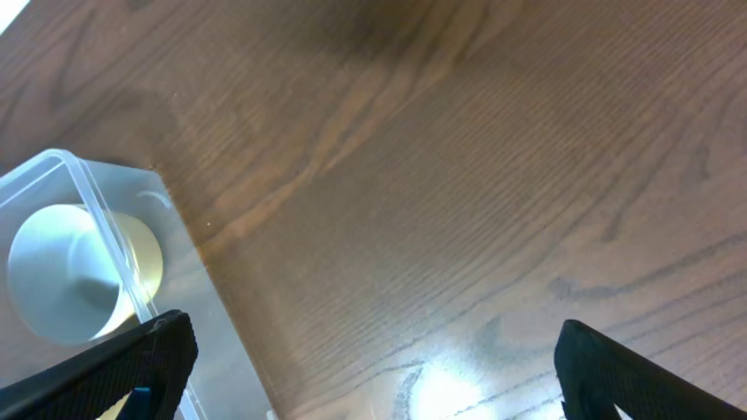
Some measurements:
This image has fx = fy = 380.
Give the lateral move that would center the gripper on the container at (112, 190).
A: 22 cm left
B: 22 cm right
A
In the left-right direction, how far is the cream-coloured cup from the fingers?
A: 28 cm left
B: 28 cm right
A
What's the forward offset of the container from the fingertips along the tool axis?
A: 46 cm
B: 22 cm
B
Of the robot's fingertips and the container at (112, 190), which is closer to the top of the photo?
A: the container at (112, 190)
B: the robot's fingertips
A
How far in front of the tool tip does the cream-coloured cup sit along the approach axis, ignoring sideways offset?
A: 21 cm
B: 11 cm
A
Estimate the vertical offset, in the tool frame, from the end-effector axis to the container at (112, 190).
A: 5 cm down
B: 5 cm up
A
